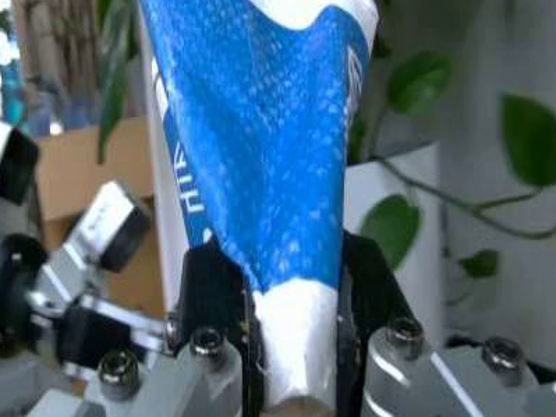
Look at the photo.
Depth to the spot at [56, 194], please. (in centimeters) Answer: 107.4 centimeters
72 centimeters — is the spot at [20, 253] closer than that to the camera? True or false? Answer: true
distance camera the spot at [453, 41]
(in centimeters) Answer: 94.2 centimeters
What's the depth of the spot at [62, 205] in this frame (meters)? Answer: 1.074 meters
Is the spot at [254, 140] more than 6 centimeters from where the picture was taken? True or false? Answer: true
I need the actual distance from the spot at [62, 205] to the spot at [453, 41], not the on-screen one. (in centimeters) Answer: 92.6 centimeters
